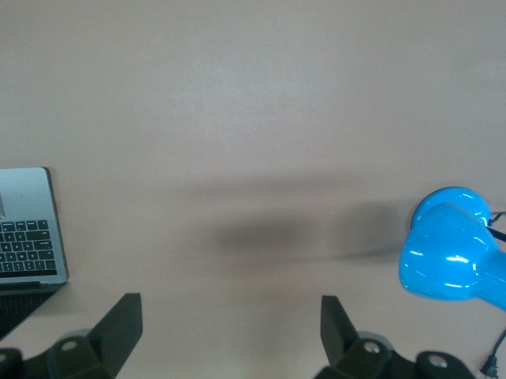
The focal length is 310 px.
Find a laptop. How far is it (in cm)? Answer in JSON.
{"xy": [34, 272], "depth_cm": 54.4}
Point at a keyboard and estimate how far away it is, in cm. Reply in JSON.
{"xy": [27, 256], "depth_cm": 53.9}
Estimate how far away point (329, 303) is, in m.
0.139
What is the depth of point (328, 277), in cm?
56.7
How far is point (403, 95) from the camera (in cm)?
50.7
